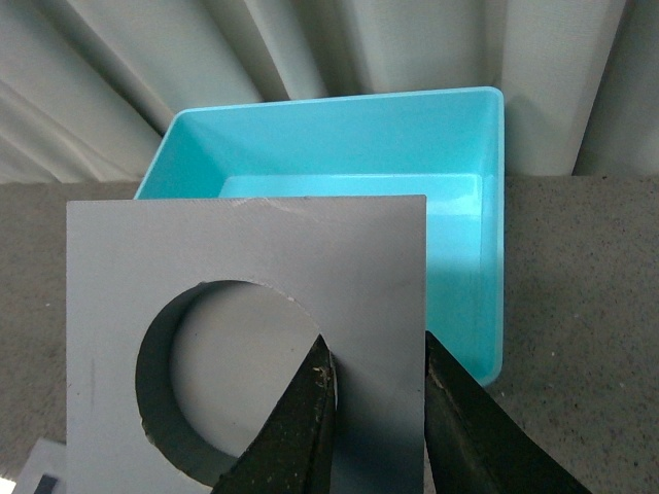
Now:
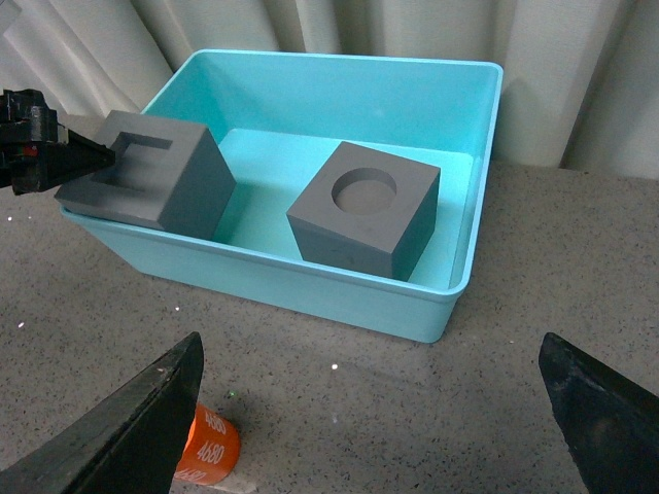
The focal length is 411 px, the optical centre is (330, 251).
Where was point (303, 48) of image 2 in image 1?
[284, 89]
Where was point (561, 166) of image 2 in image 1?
[575, 173]
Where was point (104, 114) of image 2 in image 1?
[98, 179]
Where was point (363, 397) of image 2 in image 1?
hidden
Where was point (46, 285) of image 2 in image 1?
hidden
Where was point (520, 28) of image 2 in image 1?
[514, 49]
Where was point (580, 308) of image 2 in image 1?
[618, 337]
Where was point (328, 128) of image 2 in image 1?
[330, 165]
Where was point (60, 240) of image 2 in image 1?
hidden
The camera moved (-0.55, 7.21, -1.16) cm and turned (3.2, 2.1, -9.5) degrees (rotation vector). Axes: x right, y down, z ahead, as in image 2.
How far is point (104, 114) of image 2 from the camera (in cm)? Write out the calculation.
In image 1: (98, 179)
Lens distortion: small
Corrected for the turn = (98, 179) rotated by (-3.2, -2.1, 9.5) degrees = (94, 162)
Disparity in y = 162 - 114 = 48 px
Pixels from centre = 162 - 251 = -89 px
Depth = (focal length · move down - pixels from centre · move ahead) / disparity = (411 · 7.21 - (-89) · (-1.16)) / 48 = (2963.31 - 103.24) / 48 = 2860.07 / 48 = 59.6 cm
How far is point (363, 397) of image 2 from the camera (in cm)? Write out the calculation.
In image 1: hidden, so can't triangulate
Depth ≈ 30.7 cm
